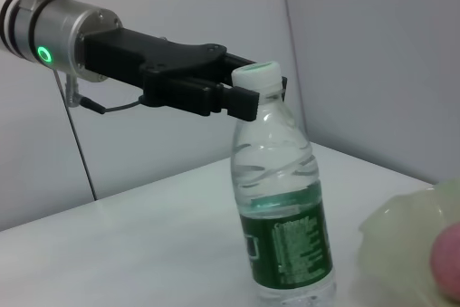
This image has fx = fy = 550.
1. With the bottle at pixel (x=274, y=167) in the right hand and the white cap at pixel (x=263, y=76) in the left, each pinched across its width, which hand has the smaller gap between its fingers, right arm or left arm? Format: JSON
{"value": "left arm"}
2. Would a computed width ratio of the white cap at pixel (x=263, y=76) over the bottle at pixel (x=274, y=167) above one be a mistake? Format: JSON
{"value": "yes"}
